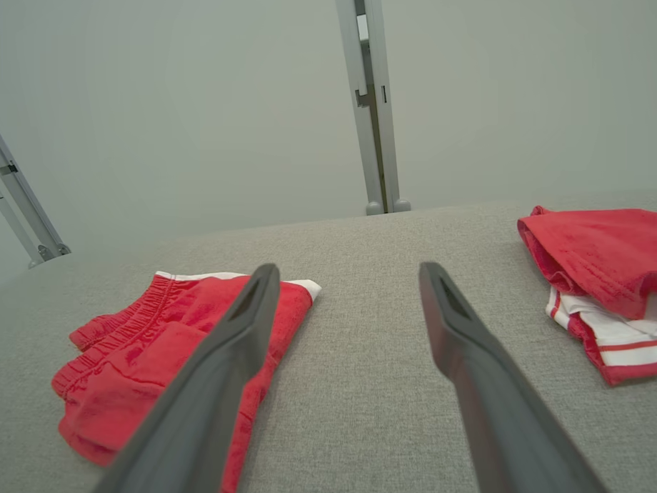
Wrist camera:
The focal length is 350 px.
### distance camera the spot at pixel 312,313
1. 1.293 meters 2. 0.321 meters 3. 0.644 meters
2.

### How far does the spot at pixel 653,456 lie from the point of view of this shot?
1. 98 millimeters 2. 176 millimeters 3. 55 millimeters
2.

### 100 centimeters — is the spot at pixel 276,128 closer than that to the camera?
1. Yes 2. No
1.

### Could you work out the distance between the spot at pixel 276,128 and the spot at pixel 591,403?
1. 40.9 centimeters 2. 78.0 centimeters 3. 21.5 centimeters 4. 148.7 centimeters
2.

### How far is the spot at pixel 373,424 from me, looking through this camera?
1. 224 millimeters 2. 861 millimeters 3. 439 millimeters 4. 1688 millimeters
1.

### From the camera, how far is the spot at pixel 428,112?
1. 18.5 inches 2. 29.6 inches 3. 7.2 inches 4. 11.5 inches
2.

